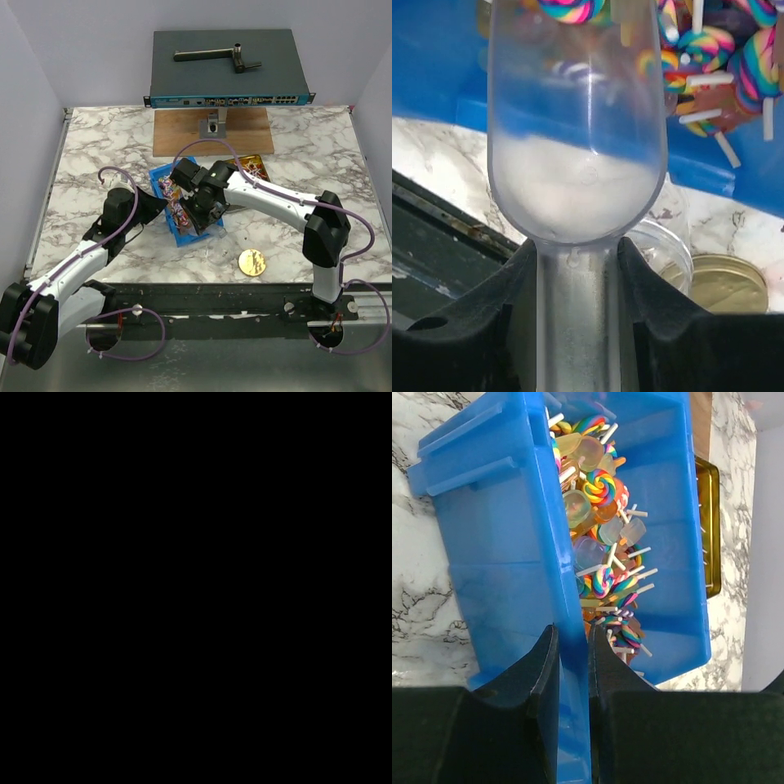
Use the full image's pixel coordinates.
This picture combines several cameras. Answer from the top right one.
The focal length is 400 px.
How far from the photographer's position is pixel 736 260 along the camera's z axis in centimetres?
27.5

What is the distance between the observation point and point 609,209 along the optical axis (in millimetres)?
121

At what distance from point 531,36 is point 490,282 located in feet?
0.270

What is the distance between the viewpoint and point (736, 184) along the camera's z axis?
0.513 feet

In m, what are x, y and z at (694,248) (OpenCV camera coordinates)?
(0.074, 0.036, 0.276)

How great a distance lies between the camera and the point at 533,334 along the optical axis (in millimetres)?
102

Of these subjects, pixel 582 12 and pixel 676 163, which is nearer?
pixel 582 12

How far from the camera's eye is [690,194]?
0.814 feet

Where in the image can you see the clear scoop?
(576, 139)

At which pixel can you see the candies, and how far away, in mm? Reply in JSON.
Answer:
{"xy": [709, 46], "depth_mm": 143}

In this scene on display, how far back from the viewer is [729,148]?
15.4 cm

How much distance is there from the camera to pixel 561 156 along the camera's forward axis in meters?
0.125

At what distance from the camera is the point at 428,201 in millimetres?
288

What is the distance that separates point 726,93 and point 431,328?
0.423ft

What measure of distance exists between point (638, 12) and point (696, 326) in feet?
0.401

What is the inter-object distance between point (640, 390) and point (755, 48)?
126mm

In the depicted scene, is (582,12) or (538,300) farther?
(582,12)

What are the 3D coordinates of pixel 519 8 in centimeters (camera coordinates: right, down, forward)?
(-2.3, -6.4, 13.5)
